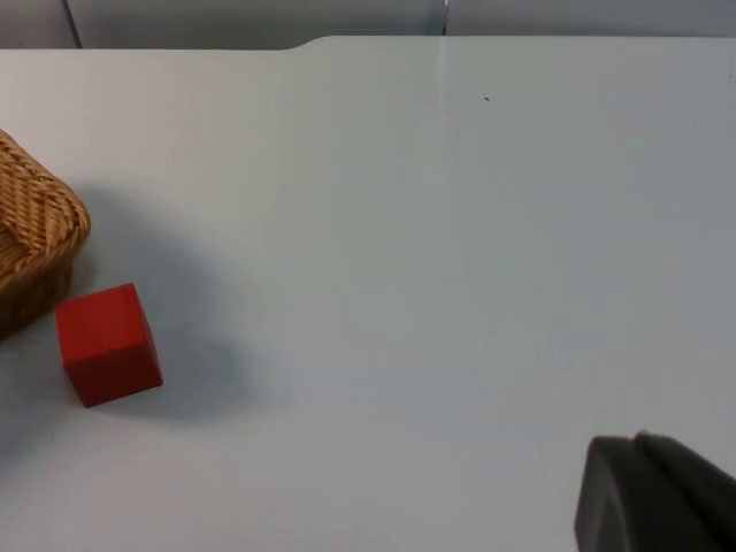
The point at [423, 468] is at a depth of 16.4 inches.
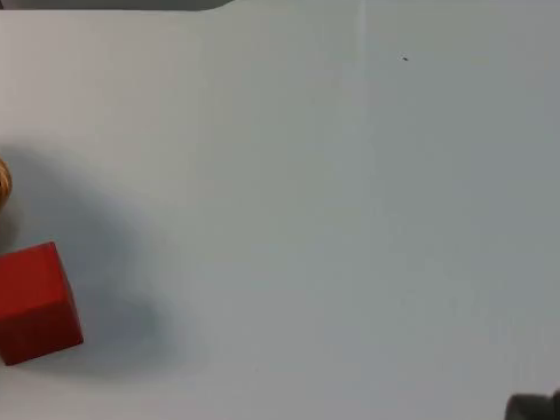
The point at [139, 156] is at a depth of 23.0 inches.
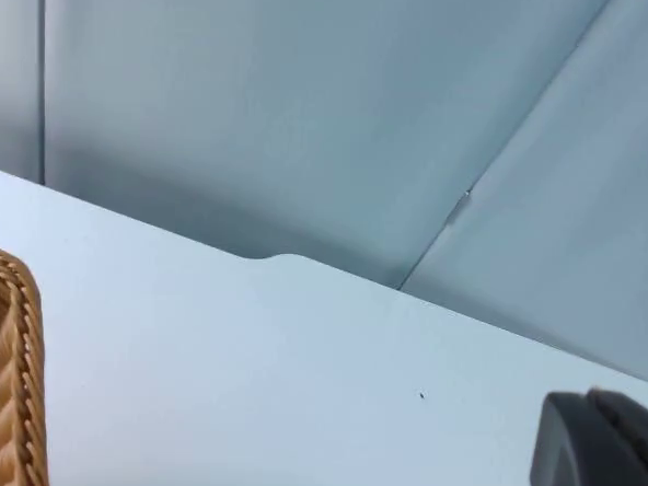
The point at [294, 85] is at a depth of 23.4 inches.
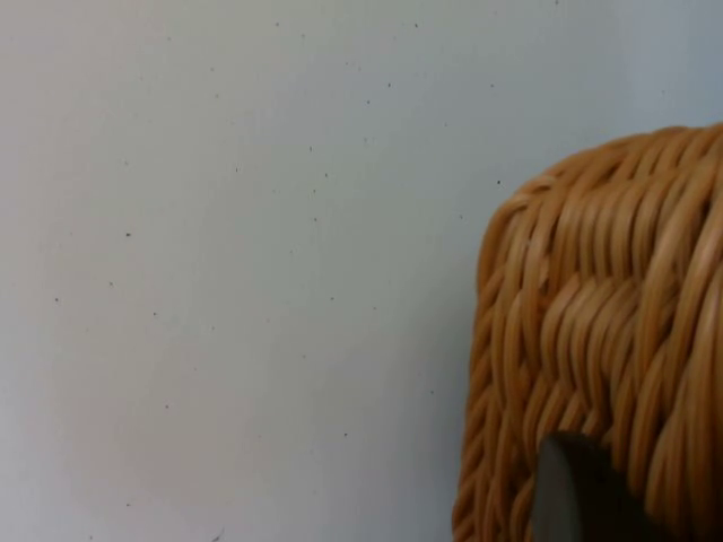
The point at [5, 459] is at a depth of 7.7 inches.
